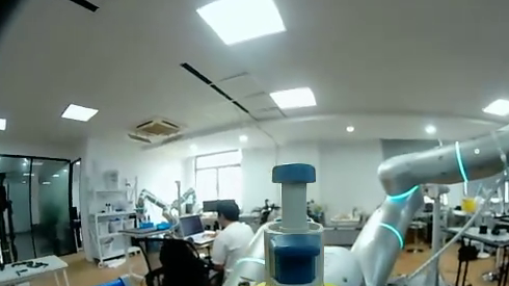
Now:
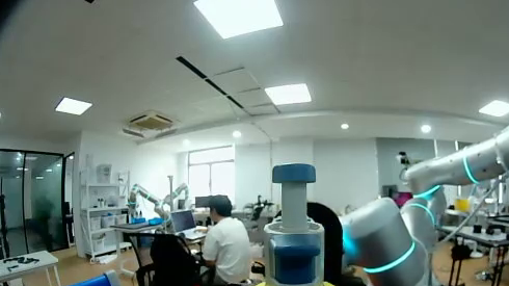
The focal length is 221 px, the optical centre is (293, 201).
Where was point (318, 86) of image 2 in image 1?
[321, 90]
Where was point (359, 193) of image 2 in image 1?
[366, 196]
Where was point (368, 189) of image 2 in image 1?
[374, 191]
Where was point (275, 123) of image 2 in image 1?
[281, 127]
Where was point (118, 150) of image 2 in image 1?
[125, 155]
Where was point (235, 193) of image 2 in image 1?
[242, 198]
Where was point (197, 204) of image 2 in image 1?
[205, 208]
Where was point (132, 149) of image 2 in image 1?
[139, 154]
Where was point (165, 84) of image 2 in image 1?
[171, 91]
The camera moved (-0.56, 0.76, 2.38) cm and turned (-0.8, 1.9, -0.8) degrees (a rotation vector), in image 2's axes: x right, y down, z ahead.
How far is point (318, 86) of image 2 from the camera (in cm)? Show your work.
Same point in image 1: (321, 90)
Lens distortion: too large to triangulate
Depth by eye ~ 279.6 cm
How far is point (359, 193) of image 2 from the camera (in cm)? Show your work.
Same point in image 1: (366, 196)
Lens distortion: small
Corrected for the turn = (366, 196) rotated by (0.8, -1.9, 0.8) degrees = (358, 194)
Disparity in x = 358 - 359 = -1 px, too small to triangulate
Depth by eye ~ 517.6 cm
